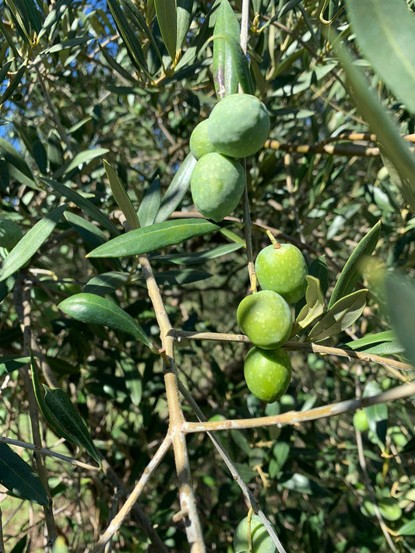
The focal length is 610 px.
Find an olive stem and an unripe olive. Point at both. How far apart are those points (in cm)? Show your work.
Olive stem: at (305, 348), depth ≈ 21.5 cm
Unripe olive: at (216, 185), depth ≈ 21.9 cm
Offset in the image plane ≈ 6.5 cm
Depth offset = 21.9 - 21.5 = 0.4 cm
Total distance = sqrt(offset in the image plane^2 + depth offset^2) = sqrt(6.5^2 + 0.4^2) = 6.5 cm
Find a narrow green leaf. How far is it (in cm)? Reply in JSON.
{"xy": [153, 237], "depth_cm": 23.5}
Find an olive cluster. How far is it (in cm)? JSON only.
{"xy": [271, 319], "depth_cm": 20.2}
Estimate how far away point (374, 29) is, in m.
0.14
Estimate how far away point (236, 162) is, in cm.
22.6
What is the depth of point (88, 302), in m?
0.23
